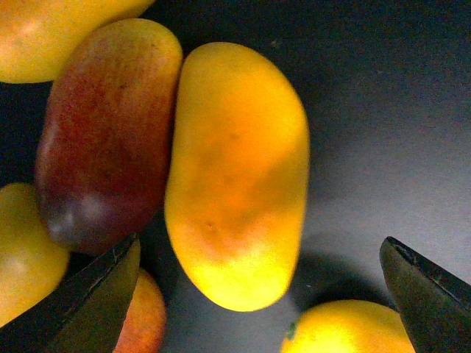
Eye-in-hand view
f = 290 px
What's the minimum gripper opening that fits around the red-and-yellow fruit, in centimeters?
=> 6 cm
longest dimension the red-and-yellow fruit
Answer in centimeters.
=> 11 cm
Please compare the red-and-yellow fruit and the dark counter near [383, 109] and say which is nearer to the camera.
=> the red-and-yellow fruit
